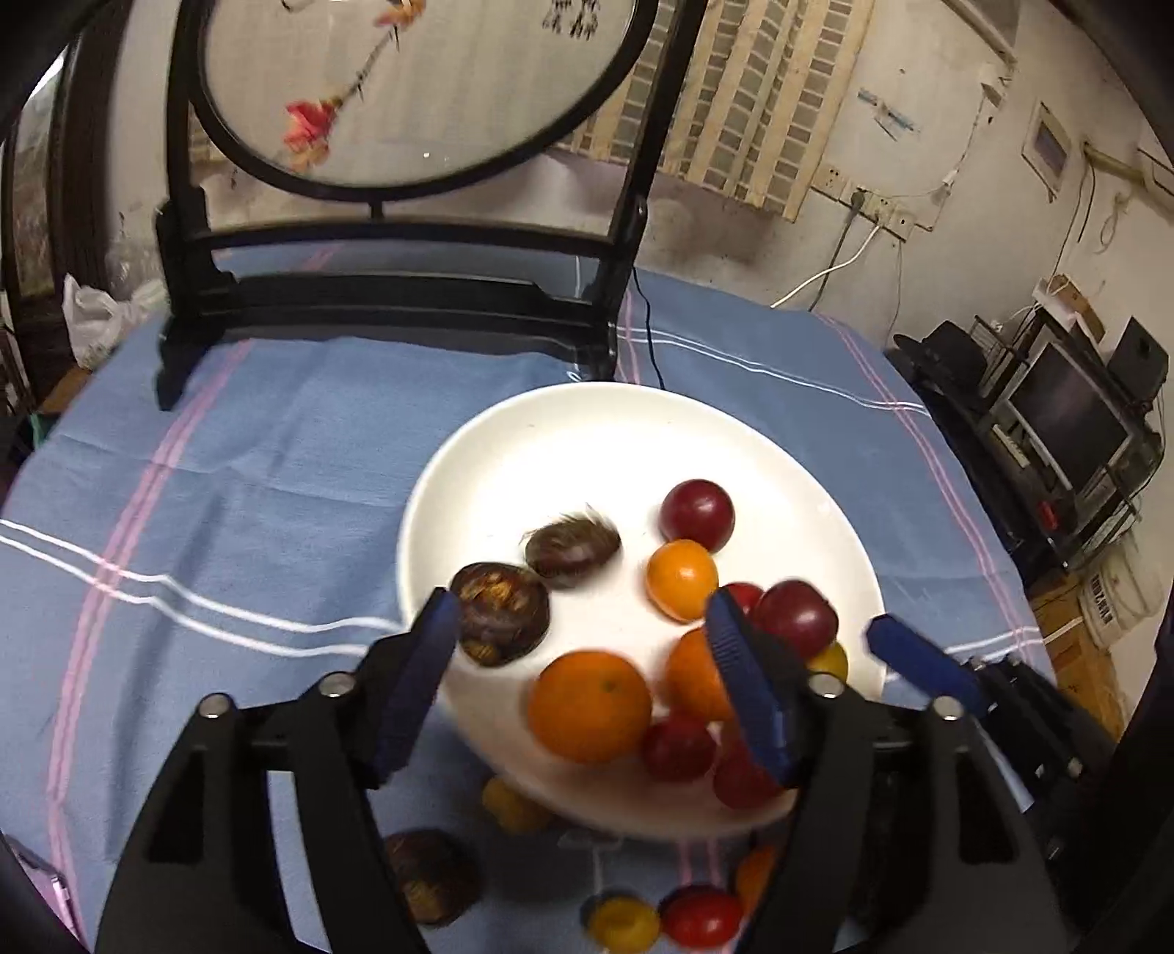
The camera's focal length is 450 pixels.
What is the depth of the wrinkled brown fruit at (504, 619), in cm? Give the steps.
Physical size ≈ 4.0 cm
Endpoints: (494, 562), (512, 661)
Size in pixels = √((512 - 494)² + (661 - 562)²) = 101 px
Distance = focal length · physical size / size in pixels = 450 · 4.0 / 101 = 17.8 cm
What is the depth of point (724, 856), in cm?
13.8
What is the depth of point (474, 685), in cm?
15.7
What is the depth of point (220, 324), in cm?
26.4
